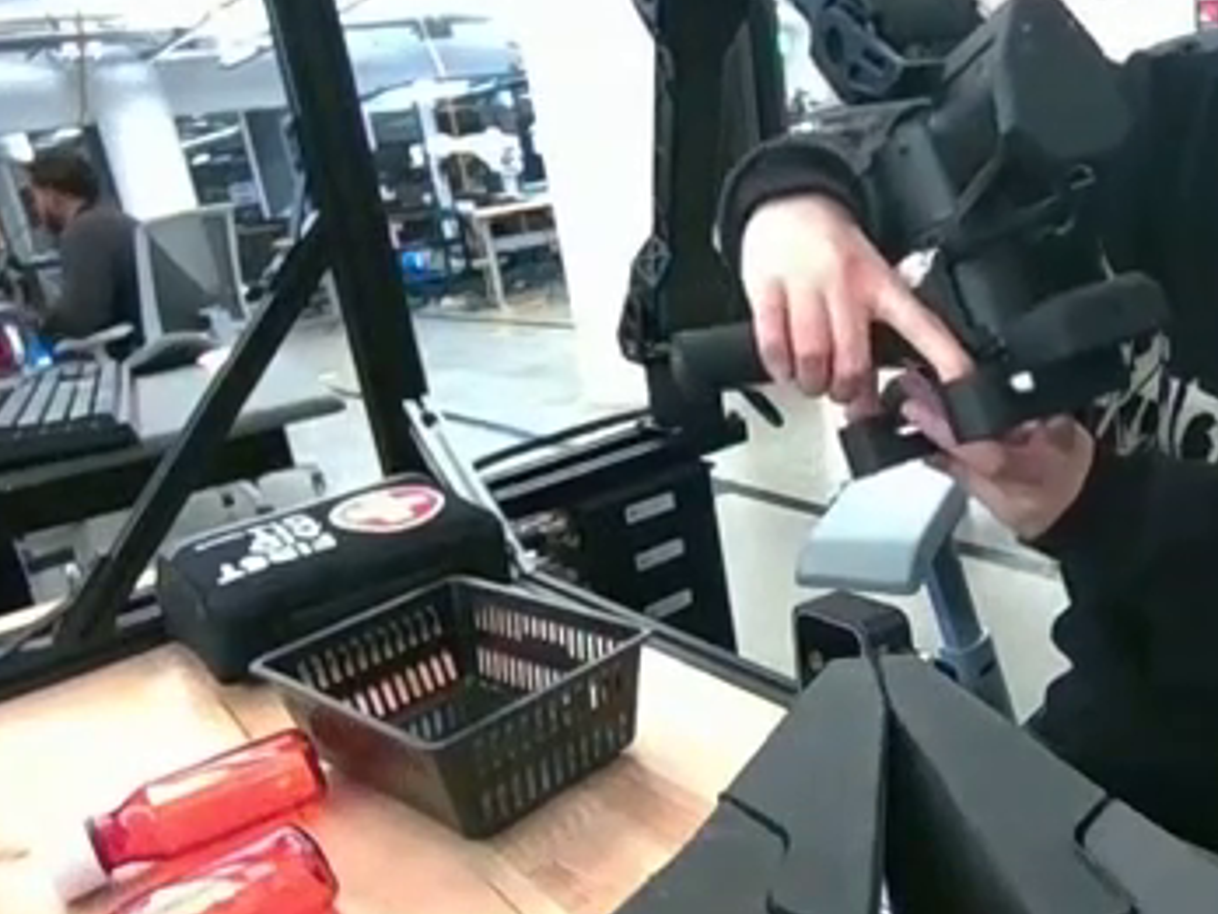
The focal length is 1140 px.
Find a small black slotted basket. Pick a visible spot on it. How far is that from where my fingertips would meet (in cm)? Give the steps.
Where the fingertips would meet: at (881, 698), depth ≈ 11.0 cm
Small black slotted basket: at (460, 695), depth ≈ 57.7 cm
Ahead = object depth - fingertip depth = 57.7 - 11.0 = 46.7 cm
Right of the fingertips ≈ -17.1 cm
Down from the fingertips ≈ 8.0 cm
Distance = √(ahead² + right² + down²) = √(46.7² + (-17.1)² + 8.0²) = 50.4 cm
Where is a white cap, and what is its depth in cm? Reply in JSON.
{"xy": [61, 852], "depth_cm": 48.4}
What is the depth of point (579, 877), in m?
0.413
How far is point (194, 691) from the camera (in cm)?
62.2
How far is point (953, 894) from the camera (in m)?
0.077
